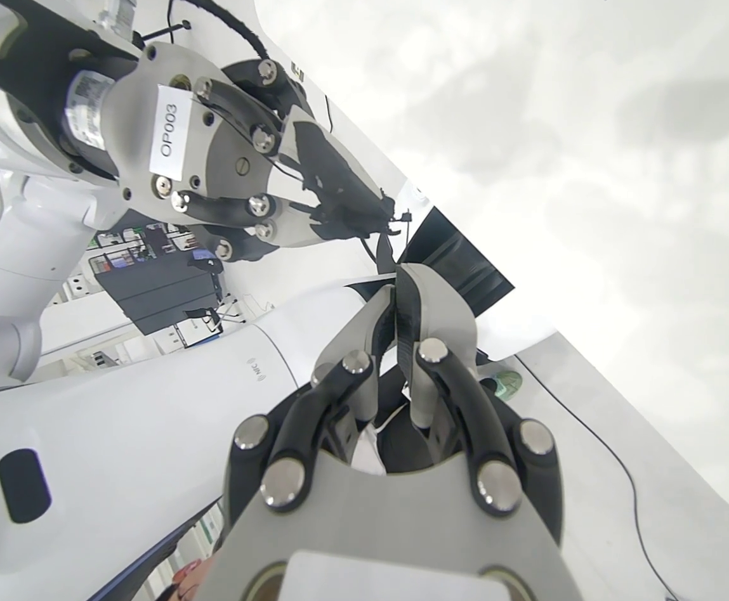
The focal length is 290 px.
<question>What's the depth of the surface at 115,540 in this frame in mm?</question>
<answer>338 mm</answer>
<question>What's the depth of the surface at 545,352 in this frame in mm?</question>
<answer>1049 mm</answer>
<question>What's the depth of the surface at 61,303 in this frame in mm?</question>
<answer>4923 mm</answer>
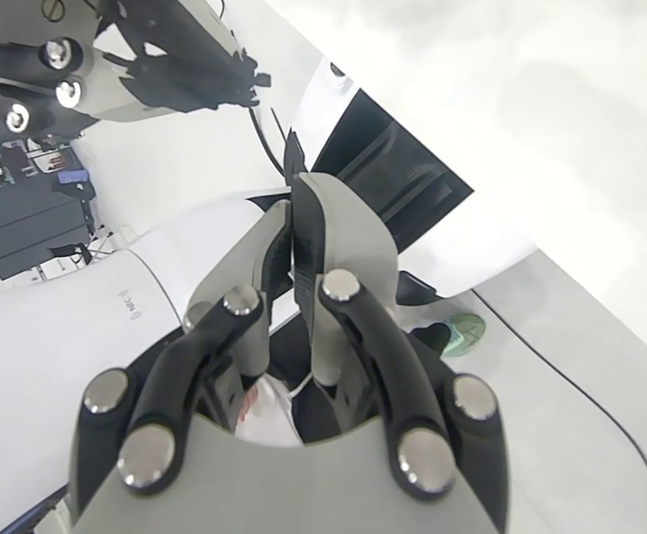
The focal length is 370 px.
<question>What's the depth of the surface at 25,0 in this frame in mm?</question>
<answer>93 mm</answer>
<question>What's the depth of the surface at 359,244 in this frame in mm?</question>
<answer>95 mm</answer>
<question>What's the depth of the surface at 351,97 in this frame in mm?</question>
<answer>737 mm</answer>
